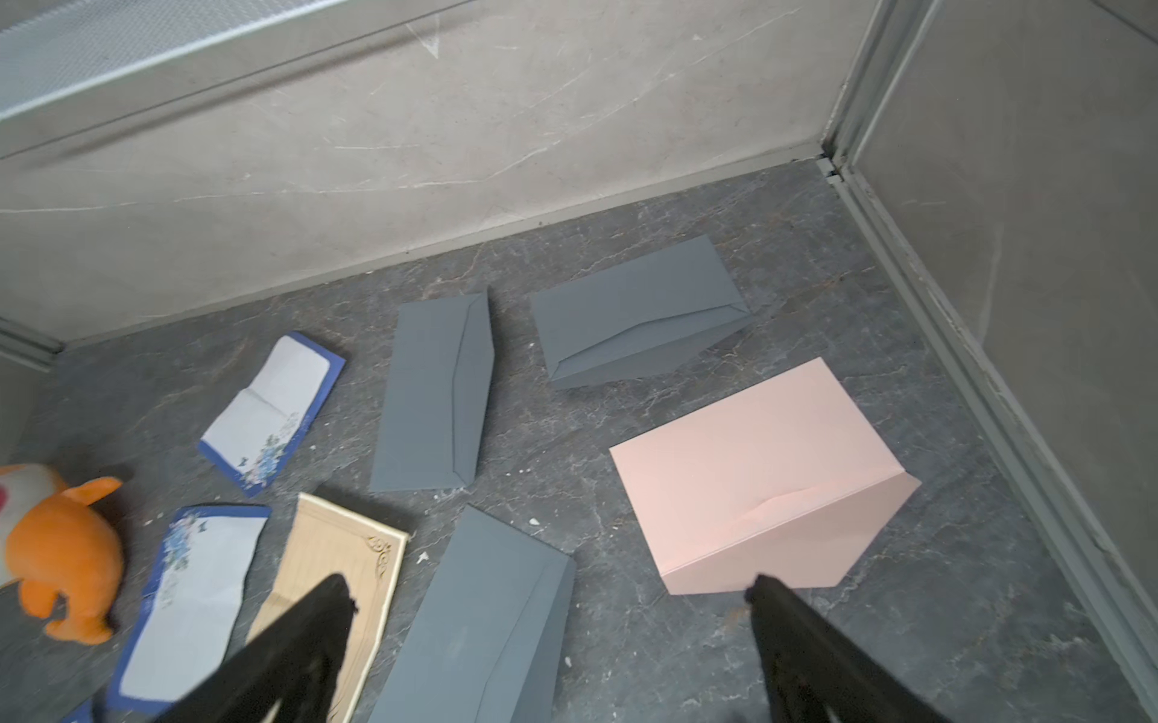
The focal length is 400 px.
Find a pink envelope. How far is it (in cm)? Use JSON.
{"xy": [766, 485], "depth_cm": 35.6}
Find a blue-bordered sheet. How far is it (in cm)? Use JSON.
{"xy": [190, 606], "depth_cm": 40.8}
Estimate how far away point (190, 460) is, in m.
0.48
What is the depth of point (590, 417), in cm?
41.2
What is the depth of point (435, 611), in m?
0.37
